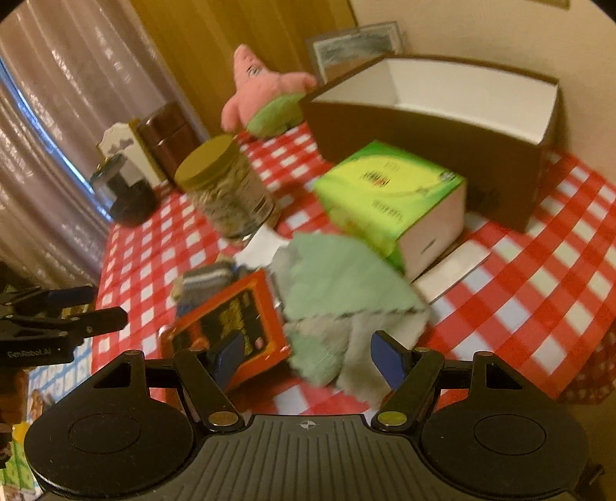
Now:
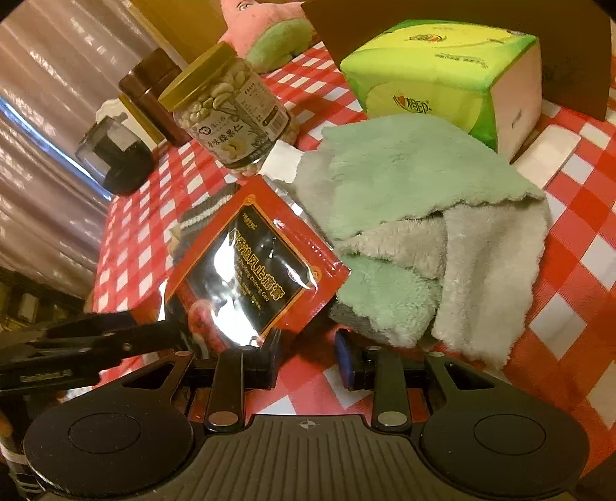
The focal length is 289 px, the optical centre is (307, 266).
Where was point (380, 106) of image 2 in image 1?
[336, 221]
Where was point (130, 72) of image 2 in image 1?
[148, 122]
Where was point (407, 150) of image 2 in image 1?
[340, 268]
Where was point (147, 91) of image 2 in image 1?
[160, 142]
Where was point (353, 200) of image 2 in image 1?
[301, 297]
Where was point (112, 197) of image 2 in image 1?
[112, 220]
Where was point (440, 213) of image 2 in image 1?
[349, 315]
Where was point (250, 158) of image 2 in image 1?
[240, 235]
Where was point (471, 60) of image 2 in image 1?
[394, 212]
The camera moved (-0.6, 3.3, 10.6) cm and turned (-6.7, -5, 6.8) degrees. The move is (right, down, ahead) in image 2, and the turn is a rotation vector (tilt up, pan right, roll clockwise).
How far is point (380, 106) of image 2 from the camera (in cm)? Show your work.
Match in image 1: (336, 221)
Lens distortion: too large to triangulate
Depth by eye ≈ 19.8 cm
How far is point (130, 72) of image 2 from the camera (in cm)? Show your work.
Match in image 1: (148, 122)
Lens distortion: too large to triangulate
Depth by eye ≈ 34.8 cm
